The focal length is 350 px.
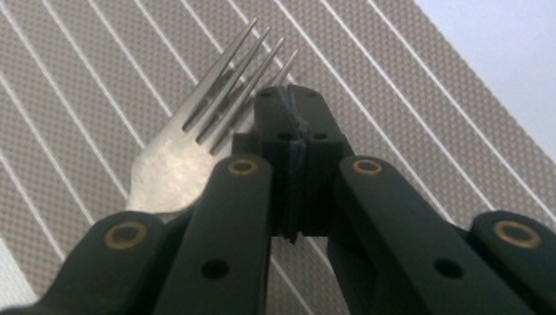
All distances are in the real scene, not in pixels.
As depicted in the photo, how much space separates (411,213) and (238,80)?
69mm

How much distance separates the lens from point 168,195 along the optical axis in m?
0.097

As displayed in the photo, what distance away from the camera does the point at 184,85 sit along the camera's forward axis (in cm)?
11.0

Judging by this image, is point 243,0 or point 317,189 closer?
point 317,189

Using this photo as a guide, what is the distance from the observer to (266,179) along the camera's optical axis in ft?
0.246

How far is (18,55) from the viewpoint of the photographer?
4.27 inches

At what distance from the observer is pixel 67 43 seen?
0.110 meters

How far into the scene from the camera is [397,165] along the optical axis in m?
0.112

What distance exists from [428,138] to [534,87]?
0.041 metres

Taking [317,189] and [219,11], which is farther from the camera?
[219,11]

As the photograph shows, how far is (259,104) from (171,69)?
0.114ft

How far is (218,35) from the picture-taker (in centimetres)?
11.4

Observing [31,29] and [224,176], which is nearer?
[224,176]

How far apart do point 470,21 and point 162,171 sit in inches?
4.51

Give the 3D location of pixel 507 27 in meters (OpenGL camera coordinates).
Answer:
(0.079, 0.045, -0.121)

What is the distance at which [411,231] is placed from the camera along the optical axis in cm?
6.2

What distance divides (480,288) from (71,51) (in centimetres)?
12.5

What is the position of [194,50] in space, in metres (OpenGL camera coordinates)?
(-0.028, 0.035, -0.112)

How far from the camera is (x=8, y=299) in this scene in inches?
3.88

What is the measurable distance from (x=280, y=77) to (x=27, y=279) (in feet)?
0.322

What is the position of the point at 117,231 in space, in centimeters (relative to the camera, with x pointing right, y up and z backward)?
(-3.0, -1.4, -6.3)
